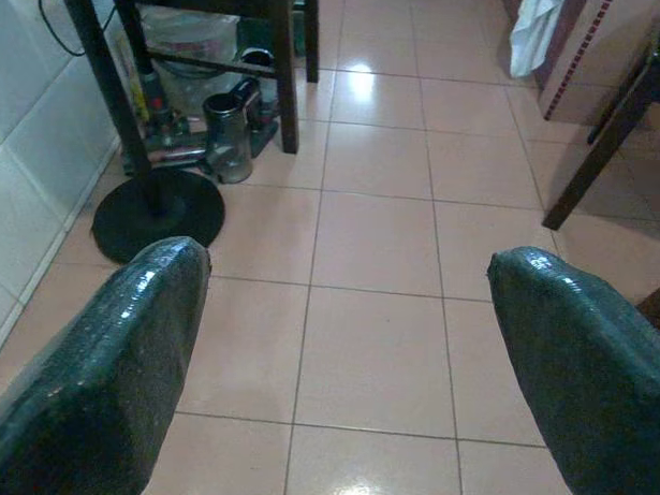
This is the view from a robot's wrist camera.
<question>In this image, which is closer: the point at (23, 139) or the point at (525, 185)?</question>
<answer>point at (23, 139)</answer>
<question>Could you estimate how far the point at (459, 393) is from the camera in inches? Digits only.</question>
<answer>31.8</answer>
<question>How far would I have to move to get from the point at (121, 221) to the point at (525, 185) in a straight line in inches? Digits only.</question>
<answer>39.0</answer>
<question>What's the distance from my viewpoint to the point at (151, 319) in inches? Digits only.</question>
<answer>2.8</answer>
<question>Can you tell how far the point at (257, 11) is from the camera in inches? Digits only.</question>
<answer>34.3</answer>
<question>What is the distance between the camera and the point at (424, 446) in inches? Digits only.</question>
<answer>29.8</answer>
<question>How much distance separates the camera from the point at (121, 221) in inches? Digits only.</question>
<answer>38.2</answer>
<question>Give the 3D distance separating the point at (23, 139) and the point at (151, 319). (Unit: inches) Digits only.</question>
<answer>37.1</answer>
